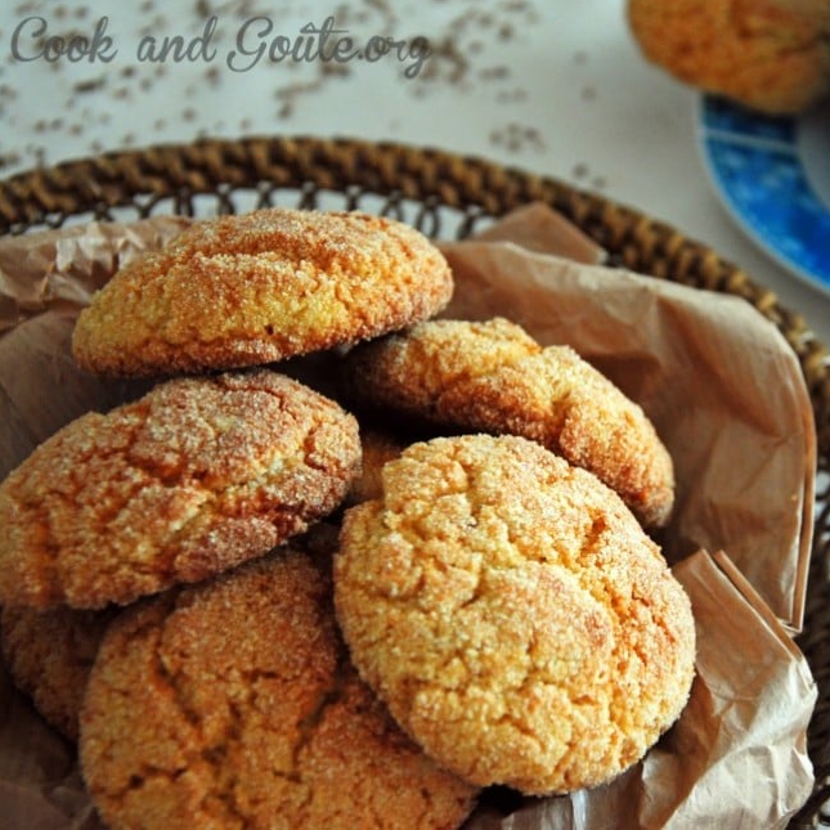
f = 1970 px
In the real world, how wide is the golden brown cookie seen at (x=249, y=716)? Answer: 7.0 centimeters
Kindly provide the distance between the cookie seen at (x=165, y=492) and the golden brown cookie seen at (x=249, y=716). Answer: ~4.2 centimeters
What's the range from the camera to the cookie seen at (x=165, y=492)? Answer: I'd estimate 34.0 centimeters.
